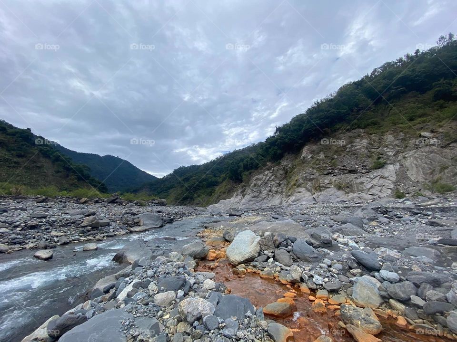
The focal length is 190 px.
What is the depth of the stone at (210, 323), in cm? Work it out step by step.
Endpoints: (203, 322), (219, 322)
Real span ≈ 25.2 cm
Span in pixels = 219 - 203 = 16 px
Distance from the camera = focal length * real span / span in pixels = 190 * 25.2 / 16 = 299.2 cm
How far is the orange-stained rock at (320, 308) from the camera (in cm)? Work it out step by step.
Endpoints: (312, 307), (326, 307)
Real span ≈ 28.1 cm
Span in pixels = 326 - 312 = 14 px
Distance from the camera = focal length * real span / span in pixels = 190 * 28.1 / 14 = 381.4 cm
